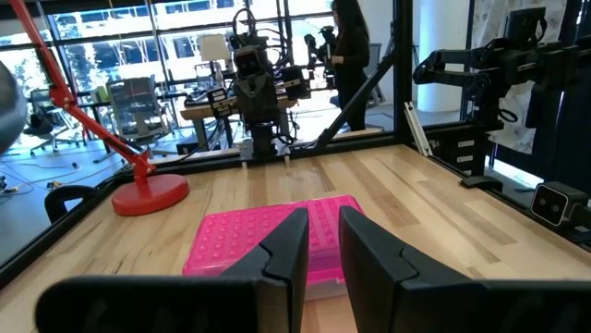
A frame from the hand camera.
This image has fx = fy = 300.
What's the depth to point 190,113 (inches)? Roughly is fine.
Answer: 84 in.
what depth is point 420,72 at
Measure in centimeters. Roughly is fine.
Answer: 78 cm.
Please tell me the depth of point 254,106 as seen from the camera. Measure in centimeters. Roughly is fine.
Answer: 60 cm.
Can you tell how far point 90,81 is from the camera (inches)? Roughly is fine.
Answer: 150 in.
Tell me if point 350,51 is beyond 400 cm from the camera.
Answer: No.
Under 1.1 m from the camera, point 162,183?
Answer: Yes.
